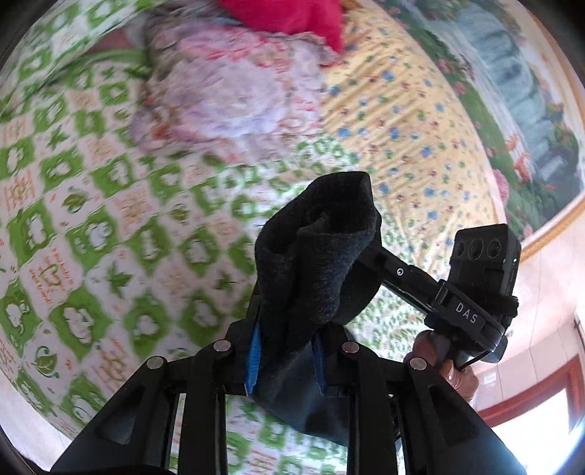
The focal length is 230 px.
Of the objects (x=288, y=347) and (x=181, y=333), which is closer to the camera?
(x=288, y=347)

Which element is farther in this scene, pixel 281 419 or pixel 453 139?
pixel 453 139

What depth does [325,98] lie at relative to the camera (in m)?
0.48

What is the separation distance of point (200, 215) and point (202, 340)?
4.86 inches

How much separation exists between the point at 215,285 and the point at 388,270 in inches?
6.03

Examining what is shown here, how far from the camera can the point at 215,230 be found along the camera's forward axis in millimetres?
231

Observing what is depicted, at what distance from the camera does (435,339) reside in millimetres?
154

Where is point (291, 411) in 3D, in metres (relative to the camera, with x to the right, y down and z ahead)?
(0.004, 0.164, 0.179)

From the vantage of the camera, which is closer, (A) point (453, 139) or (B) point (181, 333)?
(B) point (181, 333)

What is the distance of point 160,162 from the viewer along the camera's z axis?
0.19 m

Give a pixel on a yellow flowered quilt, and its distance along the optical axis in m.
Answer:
(409,121), 0.466 m

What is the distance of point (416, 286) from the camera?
12.9cm

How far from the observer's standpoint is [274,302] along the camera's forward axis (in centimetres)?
9.5

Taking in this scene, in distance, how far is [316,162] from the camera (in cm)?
49.3

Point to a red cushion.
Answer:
(289, 18)

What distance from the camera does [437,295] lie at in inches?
4.59

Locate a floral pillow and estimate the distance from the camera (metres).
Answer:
(226, 91), 0.242 metres

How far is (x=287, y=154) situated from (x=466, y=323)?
0.41m

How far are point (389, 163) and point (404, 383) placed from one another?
61.4 cm

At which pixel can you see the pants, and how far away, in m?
[314, 263], 0.086 m

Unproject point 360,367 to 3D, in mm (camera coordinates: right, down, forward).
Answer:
(25, 42, 66)
